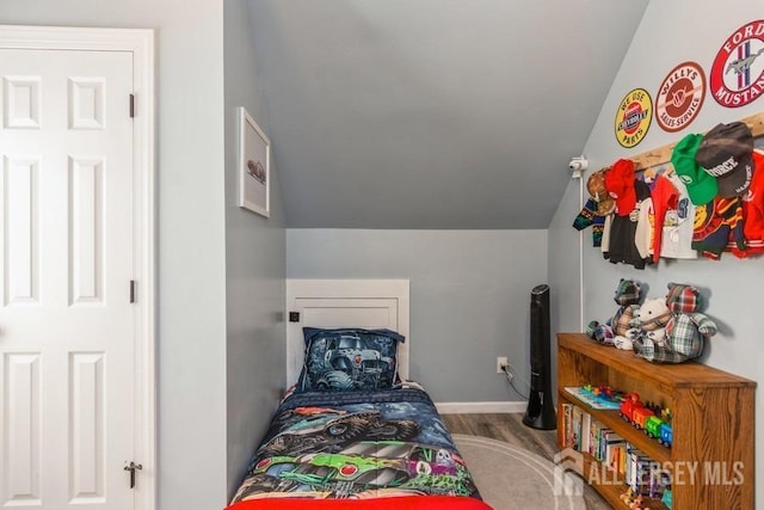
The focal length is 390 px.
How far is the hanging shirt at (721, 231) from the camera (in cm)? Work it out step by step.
Opposite edges: (717, 196), (717, 259)
True span ≈ 23.9 cm
Span in the image = 259 - 196 = 63 px
Distance = focal length · true span / span in the image = 390 · 23.9 / 63 = 148.0 cm
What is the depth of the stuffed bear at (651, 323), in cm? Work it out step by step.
Opposite edges: (660, 297), (660, 344)
True span ≈ 22.0 cm
Span in the image = 344 - 297 = 47 px
Distance = focal length · true span / span in the image = 390 · 22.0 / 47 = 182.6 cm
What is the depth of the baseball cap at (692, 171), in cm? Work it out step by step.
Opposite edges: (684, 136), (705, 204)
True span ≈ 28.6 cm
Span in the image = √((705 - 684)² + (204 - 136)²) = 71 px
Distance = focal length · true span / span in the image = 390 · 28.6 / 71 = 157.1 cm
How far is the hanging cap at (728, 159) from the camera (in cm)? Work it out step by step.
Opposite edges: (724, 123), (724, 198)
True span ≈ 27.2 cm
Span in the image = 198 - 123 = 75 px
Distance = focal length · true span / span in the image = 390 · 27.2 / 75 = 141.4 cm
